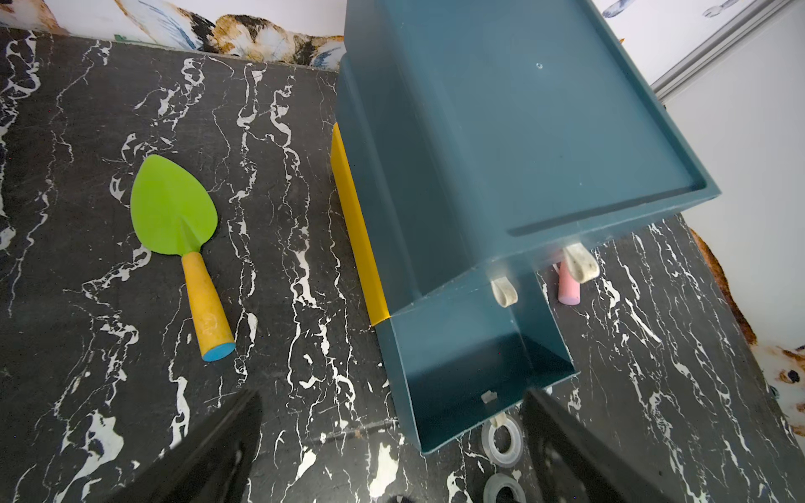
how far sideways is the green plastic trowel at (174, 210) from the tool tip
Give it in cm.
Roughly 22.6 centimetres left for the green plastic trowel at (174, 210).

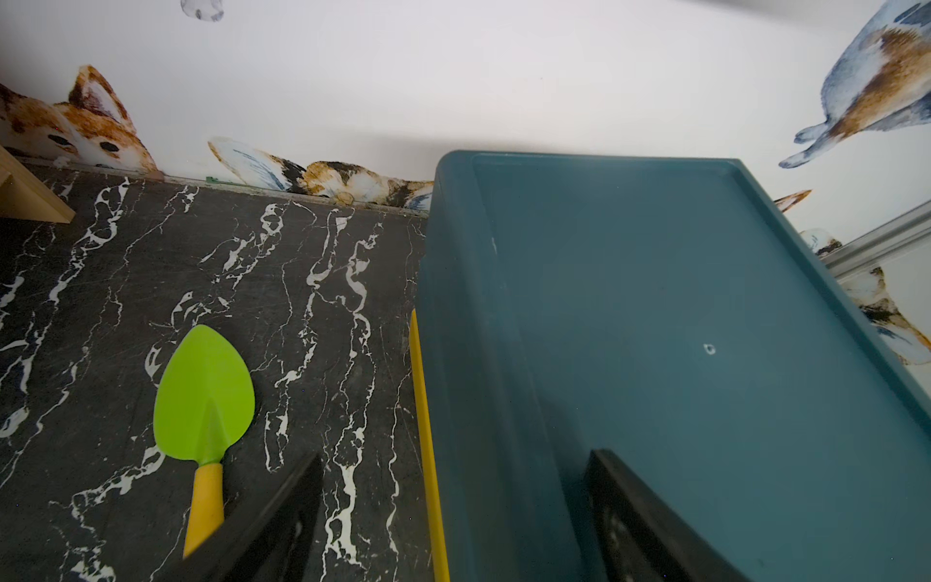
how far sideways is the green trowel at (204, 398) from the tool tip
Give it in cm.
Roughly 20.8 centimetres left for the green trowel at (204, 398).

